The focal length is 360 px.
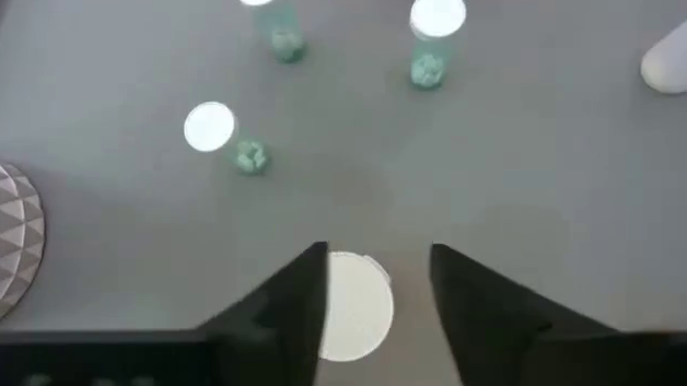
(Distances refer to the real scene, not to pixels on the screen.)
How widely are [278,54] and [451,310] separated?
205 mm

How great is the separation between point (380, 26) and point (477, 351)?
0.217m

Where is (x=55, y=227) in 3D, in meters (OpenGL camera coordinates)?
(-0.197, -0.024, -0.243)

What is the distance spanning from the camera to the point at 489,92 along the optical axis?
0.220 meters

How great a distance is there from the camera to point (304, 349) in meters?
0.074

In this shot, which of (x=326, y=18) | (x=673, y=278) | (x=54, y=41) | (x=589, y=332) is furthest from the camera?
(x=54, y=41)

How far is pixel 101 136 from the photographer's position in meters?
0.250

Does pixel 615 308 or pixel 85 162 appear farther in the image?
pixel 85 162

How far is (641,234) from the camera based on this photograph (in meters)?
0.197

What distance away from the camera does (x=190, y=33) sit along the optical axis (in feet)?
0.832

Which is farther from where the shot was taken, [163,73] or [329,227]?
[163,73]

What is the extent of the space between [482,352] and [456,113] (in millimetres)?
175

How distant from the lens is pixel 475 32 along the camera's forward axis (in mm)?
228

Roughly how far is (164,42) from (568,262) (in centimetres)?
30.3

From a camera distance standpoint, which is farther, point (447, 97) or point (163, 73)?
point (163, 73)

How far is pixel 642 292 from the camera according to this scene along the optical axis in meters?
0.193

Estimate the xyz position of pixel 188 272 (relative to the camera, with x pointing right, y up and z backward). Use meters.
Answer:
(-0.099, -0.051, -0.227)

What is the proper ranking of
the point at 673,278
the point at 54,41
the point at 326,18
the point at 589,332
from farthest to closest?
the point at 54,41 → the point at 326,18 → the point at 673,278 → the point at 589,332

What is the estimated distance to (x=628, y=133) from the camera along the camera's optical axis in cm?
20.6

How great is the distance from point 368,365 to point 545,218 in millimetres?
135

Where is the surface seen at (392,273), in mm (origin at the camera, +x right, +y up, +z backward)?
(29, -48, -211)

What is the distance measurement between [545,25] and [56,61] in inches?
13.55

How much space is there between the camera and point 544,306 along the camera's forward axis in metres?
0.066
